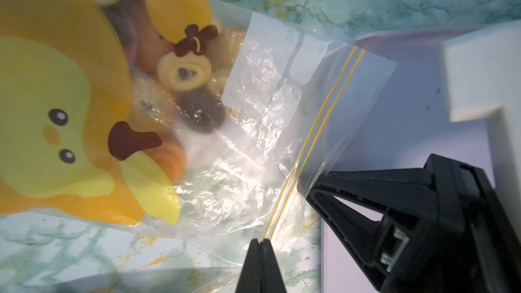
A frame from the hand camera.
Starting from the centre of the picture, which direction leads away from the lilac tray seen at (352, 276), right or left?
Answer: left
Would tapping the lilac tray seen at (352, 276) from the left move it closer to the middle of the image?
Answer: no
